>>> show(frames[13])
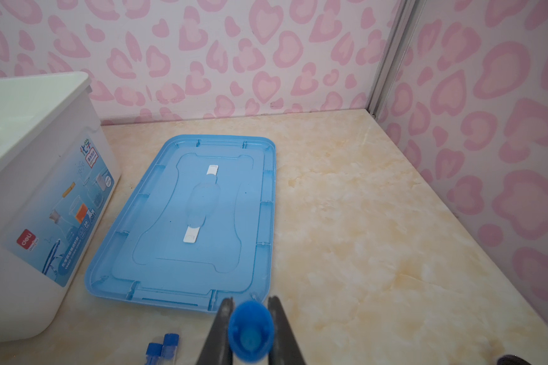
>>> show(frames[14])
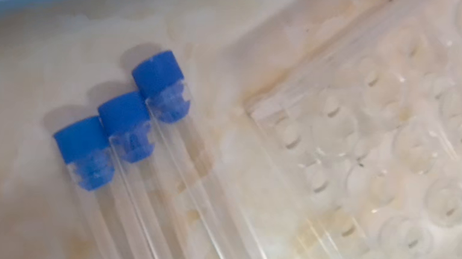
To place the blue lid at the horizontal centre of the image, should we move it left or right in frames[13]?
Right.
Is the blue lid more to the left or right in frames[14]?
Left.
